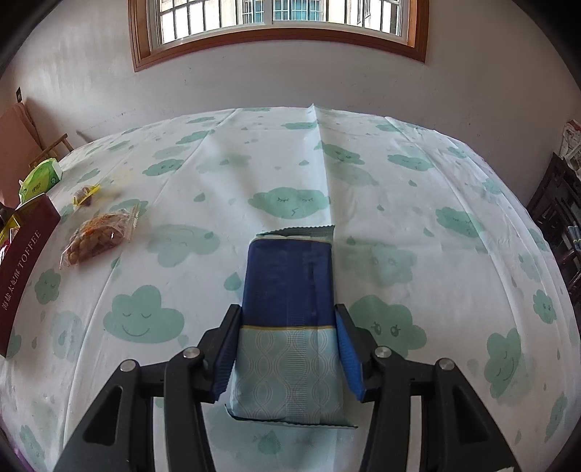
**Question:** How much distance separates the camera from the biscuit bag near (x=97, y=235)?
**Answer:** Roughly 14.9 cm

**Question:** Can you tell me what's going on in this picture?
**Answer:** A dark two-fingered gripper is around an upright wrapped packet on a cloud-patterned tabletop, with a few snack-like packages and a box off to the left and a window behind.

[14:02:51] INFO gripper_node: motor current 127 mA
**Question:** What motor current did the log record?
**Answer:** The log recorded a motor current of 127 mA.

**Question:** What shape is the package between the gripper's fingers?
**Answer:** An upright rectangle

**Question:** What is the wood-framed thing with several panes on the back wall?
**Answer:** It is a window.

